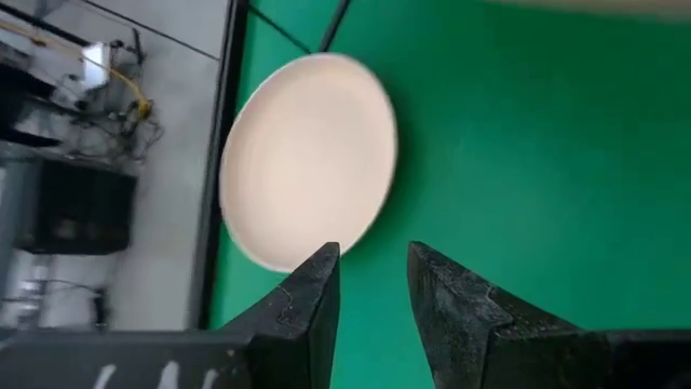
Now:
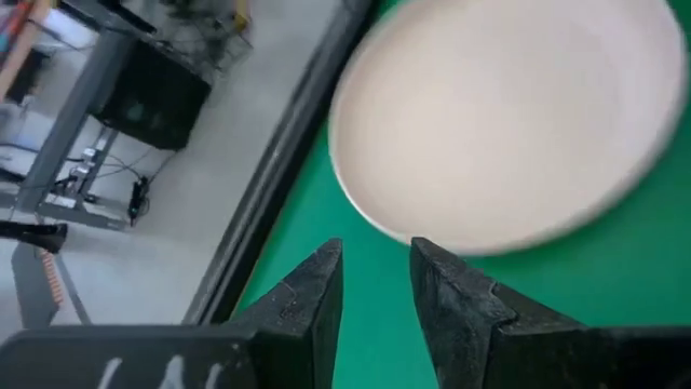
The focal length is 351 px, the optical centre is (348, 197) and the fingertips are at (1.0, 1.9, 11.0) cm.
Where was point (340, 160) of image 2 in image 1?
[237, 225]
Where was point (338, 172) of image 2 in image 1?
[239, 241]
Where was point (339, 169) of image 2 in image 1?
[239, 239]
